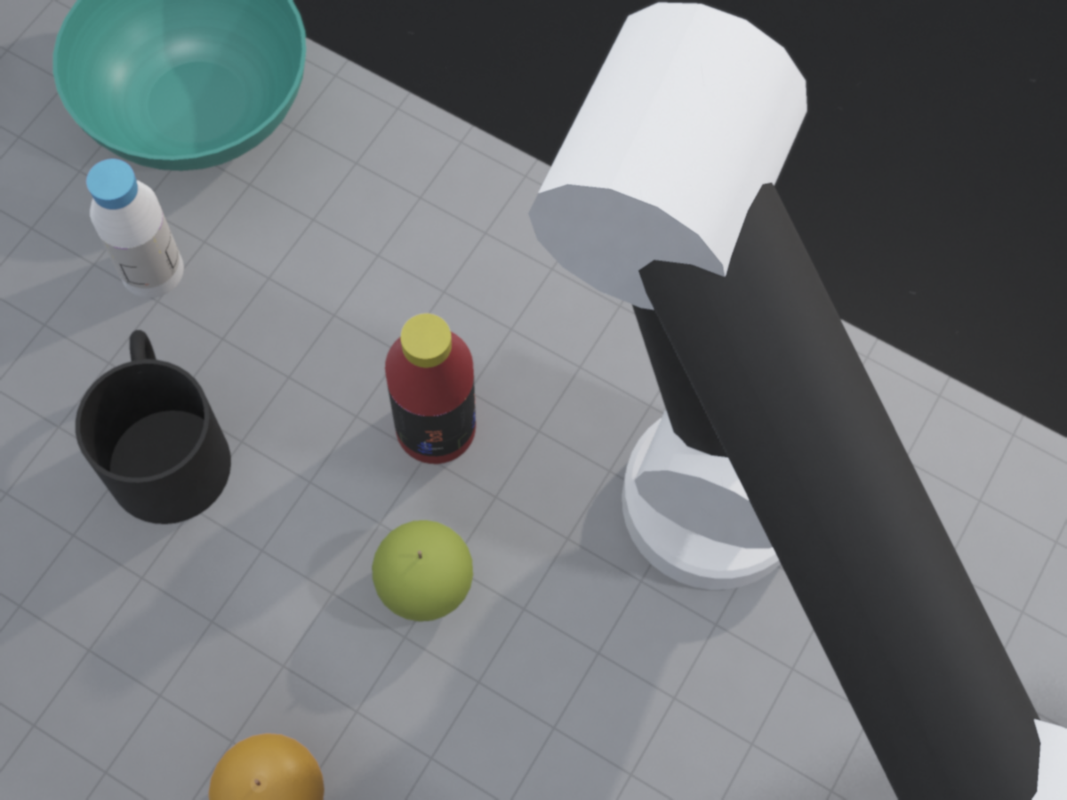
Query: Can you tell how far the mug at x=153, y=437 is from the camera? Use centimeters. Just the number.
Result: 101.9
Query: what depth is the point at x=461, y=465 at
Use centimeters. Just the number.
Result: 102.0
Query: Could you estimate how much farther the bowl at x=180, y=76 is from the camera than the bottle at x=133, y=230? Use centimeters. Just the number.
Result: 15.1
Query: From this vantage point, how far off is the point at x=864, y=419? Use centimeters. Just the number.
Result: 63.9
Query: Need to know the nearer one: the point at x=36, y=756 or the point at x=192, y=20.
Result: point at x=36, y=756
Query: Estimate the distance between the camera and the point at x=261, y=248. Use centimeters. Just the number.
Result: 108.2
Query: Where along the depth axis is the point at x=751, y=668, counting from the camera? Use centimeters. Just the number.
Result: 96.9
